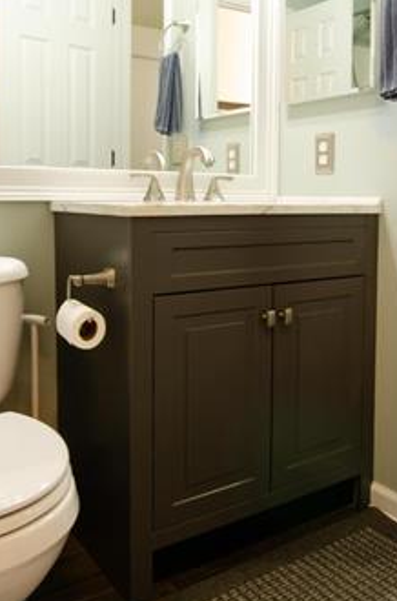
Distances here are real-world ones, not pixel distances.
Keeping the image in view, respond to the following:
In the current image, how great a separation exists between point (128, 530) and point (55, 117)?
3.57ft

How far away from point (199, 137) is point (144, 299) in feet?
2.76

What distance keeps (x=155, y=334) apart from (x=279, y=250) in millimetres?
402

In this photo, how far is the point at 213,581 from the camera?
1.48 metres

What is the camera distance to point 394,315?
1.68 m

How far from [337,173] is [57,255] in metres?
0.91

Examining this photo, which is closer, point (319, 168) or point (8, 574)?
point (8, 574)

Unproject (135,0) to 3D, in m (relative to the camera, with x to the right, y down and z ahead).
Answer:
(-0.19, -0.93, 1.65)

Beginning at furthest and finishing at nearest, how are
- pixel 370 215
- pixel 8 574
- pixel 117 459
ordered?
pixel 370 215
pixel 117 459
pixel 8 574

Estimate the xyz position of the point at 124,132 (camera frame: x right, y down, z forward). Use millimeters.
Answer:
(-228, -533, 1712)

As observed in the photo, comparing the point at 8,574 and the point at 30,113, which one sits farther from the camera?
the point at 30,113

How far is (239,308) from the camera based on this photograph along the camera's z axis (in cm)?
141

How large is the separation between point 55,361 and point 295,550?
2.69ft

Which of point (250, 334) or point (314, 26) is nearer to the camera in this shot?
point (250, 334)

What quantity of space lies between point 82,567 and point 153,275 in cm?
79

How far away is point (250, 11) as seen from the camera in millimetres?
1858

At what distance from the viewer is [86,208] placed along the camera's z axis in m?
1.36

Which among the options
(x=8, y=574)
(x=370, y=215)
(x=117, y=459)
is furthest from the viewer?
(x=370, y=215)

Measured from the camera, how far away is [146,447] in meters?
1.32

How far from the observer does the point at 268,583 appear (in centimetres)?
147

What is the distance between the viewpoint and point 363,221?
1631 millimetres

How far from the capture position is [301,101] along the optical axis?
1863 millimetres

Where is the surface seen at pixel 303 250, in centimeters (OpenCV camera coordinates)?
(28, -14, 150)
